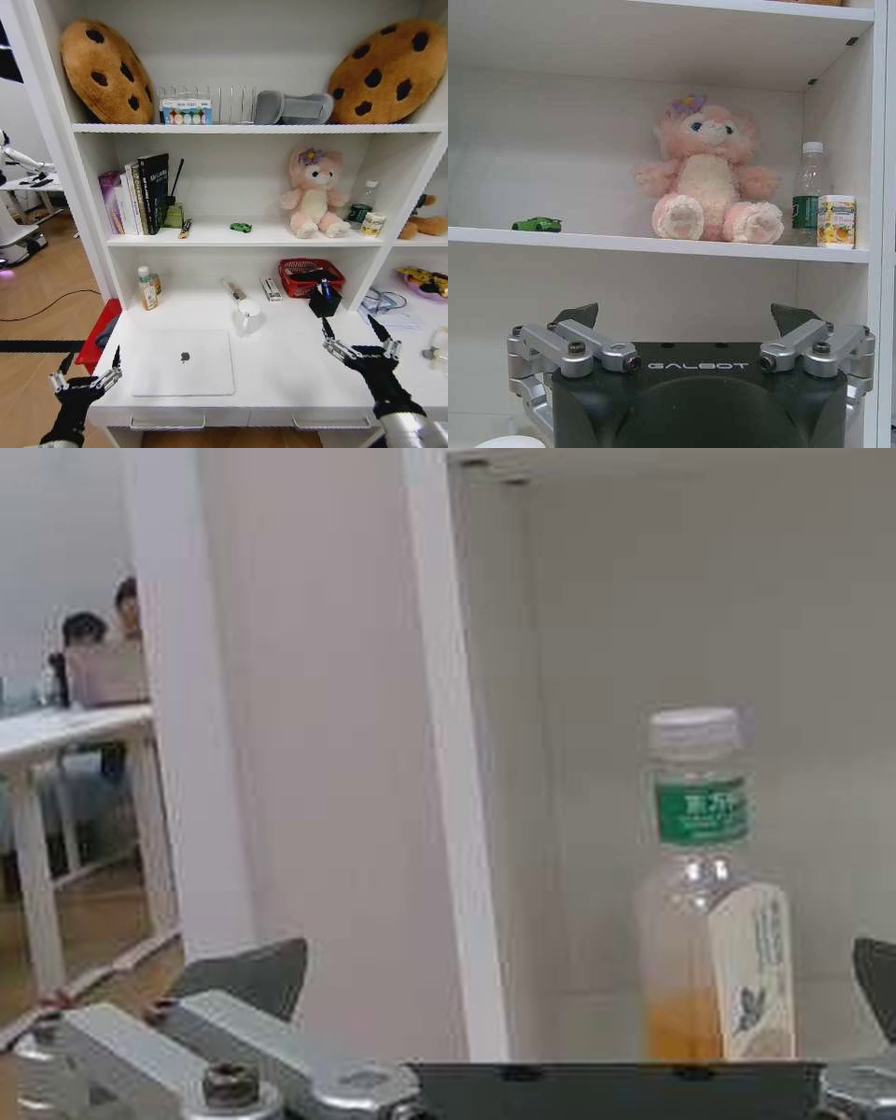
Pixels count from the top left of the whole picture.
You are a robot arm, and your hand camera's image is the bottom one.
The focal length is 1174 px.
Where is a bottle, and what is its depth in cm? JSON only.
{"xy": [710, 898], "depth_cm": 51.2}
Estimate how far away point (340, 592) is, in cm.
76.5
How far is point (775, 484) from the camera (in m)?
0.711
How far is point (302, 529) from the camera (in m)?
0.764
